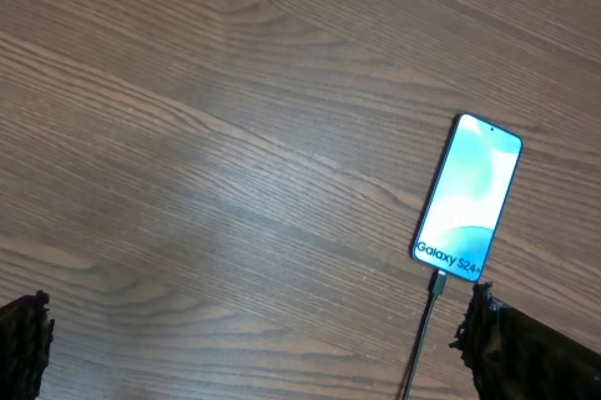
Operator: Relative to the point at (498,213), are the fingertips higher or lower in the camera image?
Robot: lower
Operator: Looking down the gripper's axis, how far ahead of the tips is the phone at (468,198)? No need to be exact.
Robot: 28 cm
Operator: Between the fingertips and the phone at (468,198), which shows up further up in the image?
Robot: the phone at (468,198)
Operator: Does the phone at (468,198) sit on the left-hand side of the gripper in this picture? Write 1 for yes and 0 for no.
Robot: 0
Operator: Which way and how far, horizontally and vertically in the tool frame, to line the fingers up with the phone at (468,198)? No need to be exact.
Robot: 22 cm right, then 12 cm down
